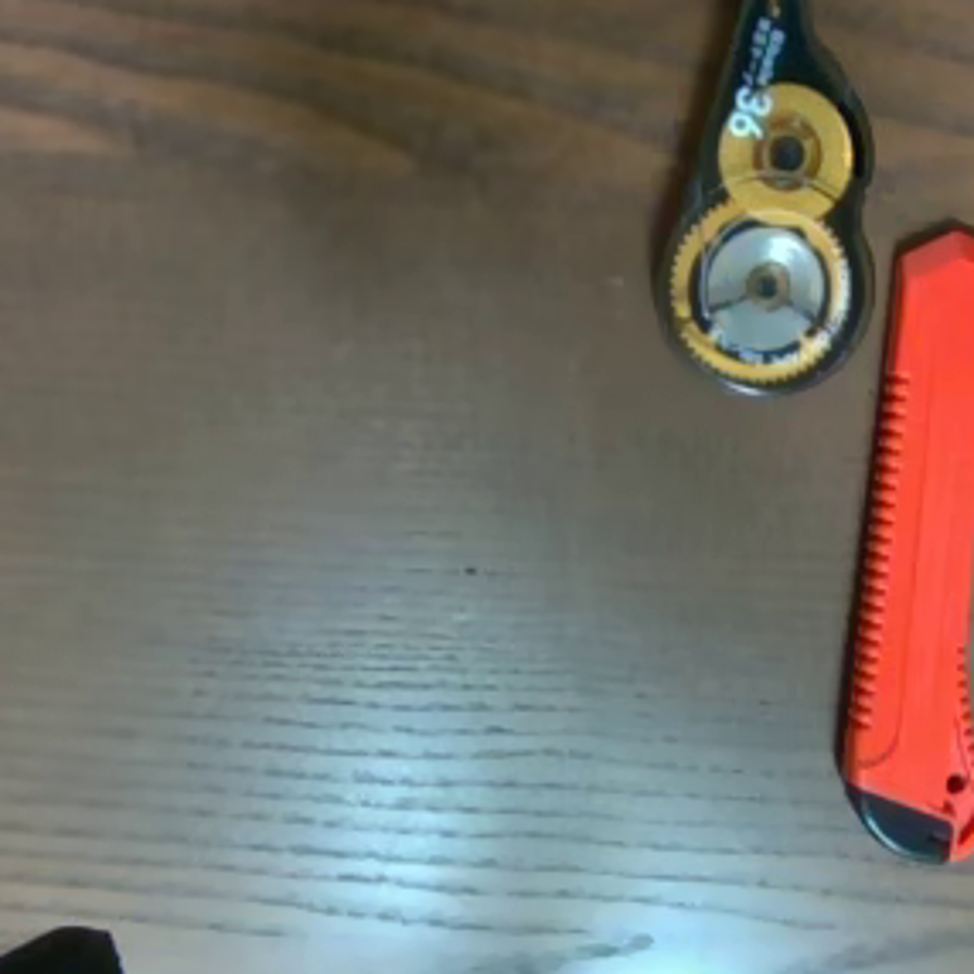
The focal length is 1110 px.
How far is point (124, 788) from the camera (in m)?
0.261
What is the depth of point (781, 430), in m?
0.260
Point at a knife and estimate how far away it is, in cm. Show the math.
Location: (924, 536)
Edges: (916, 849), (928, 236)
Apparent size = √((928 − 916)² + (849 − 236)²) = 613 px
Actual size ≈ 14.4 cm
Depth = focal length × actual size ÷ apparent size = 1110 × 14.4 ÷ 613 = 26.1 cm
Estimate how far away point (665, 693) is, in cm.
27.1
